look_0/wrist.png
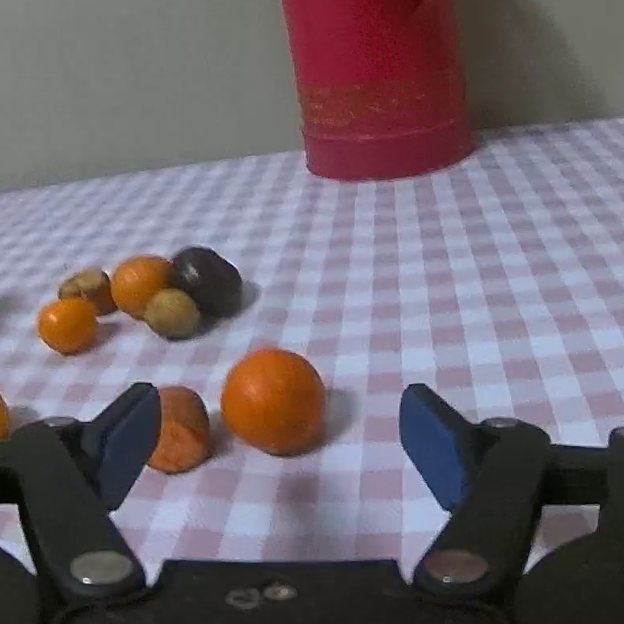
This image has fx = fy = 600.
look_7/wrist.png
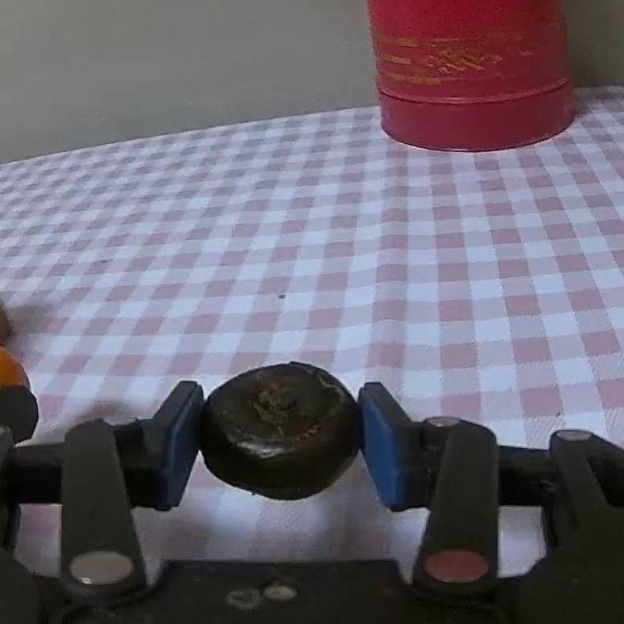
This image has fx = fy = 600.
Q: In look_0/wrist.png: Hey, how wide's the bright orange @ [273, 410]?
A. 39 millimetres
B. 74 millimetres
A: A.
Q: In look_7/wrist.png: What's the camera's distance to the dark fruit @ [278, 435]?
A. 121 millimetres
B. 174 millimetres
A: A.
